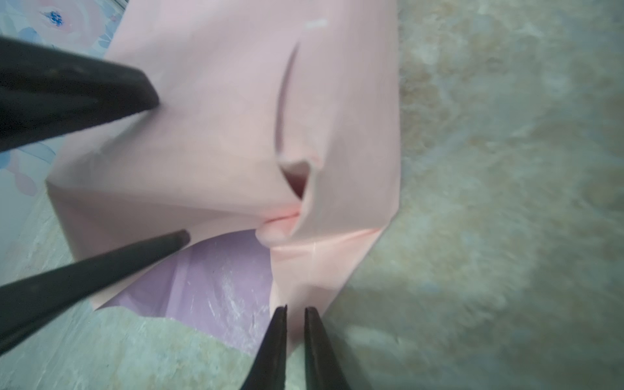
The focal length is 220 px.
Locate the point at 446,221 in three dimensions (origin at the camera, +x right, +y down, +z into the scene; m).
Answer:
(0.060, 0.010, 0.087)

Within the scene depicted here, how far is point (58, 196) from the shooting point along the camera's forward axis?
0.321 ft

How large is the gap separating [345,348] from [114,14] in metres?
0.836

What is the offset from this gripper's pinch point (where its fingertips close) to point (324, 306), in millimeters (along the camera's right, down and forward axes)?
(14, -3, 4)

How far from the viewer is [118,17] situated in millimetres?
568

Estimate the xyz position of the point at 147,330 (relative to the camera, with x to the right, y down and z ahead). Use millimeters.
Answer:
(-103, 88, 152)

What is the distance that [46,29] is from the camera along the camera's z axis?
46.9 centimetres

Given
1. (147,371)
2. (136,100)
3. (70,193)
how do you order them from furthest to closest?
(147,371)
(70,193)
(136,100)

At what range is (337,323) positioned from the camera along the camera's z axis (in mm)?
95

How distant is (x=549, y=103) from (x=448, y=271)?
7.1 cm

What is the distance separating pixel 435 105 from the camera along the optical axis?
0.339 ft

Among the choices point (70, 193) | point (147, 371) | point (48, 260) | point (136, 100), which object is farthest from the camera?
point (48, 260)

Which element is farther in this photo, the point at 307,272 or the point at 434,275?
the point at 307,272

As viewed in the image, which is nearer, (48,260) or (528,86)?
(528,86)

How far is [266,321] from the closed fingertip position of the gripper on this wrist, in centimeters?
2.3

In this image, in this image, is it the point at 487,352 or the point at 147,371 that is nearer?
the point at 487,352

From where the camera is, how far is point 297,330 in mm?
101

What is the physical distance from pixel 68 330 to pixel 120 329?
0.091m

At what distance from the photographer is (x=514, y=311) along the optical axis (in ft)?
0.233

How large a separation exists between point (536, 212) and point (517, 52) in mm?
66

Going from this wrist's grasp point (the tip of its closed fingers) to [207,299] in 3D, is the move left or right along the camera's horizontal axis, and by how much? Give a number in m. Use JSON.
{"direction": "left", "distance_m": 0.053}

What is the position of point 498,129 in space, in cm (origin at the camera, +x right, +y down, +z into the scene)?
(8.2, -2.5, 8.8)

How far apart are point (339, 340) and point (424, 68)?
129 millimetres

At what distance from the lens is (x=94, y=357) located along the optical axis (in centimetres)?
17.3

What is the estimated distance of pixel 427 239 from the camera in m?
0.088

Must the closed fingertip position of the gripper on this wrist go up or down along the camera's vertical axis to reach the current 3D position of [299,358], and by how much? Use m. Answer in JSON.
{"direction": "down", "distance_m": 0.018}

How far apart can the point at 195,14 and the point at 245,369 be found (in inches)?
5.87
